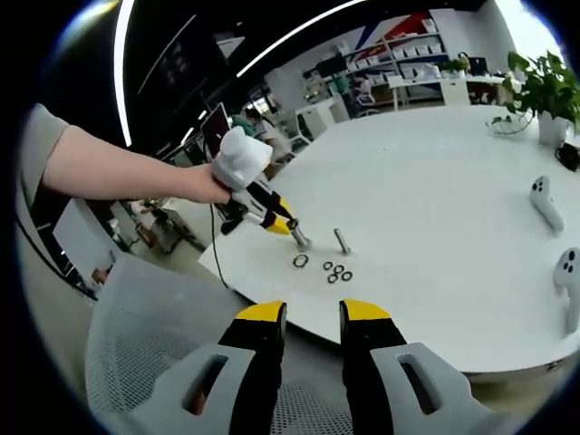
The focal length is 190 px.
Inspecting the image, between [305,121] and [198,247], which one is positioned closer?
[198,247]

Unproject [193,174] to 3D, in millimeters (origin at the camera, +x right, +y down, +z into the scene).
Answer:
(-170, -65, 251)

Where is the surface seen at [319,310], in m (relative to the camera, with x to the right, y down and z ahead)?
(0.023, 0.148, 0.278)

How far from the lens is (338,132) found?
3.313 ft

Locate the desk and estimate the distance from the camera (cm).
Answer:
(435, 190), 35.1 cm

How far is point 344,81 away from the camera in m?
3.504

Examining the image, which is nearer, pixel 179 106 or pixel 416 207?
pixel 416 207

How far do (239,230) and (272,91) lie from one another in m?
5.676

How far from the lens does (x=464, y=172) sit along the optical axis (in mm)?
340

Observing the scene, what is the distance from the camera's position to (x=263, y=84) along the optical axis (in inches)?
182.10

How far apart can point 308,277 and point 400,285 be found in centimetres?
16.5

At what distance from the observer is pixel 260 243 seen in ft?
1.638

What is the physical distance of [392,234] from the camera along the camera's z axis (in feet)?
1.074

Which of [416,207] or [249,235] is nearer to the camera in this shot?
[416,207]

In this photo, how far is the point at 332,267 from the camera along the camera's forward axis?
33.6 cm

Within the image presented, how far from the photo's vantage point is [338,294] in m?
0.288

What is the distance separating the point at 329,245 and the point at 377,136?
591mm

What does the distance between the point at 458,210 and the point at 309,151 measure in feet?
2.557
